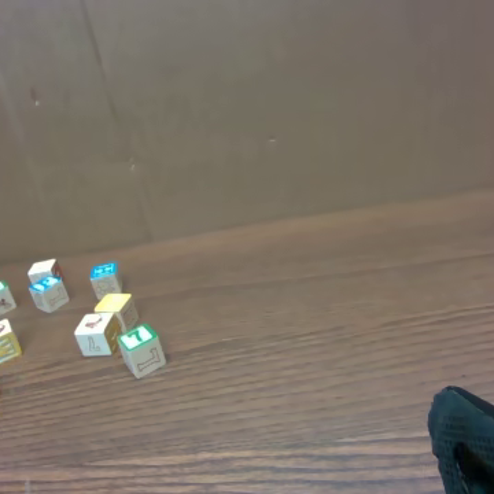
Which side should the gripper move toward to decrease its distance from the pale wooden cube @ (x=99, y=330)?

left

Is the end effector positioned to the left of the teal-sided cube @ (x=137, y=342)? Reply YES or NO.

NO

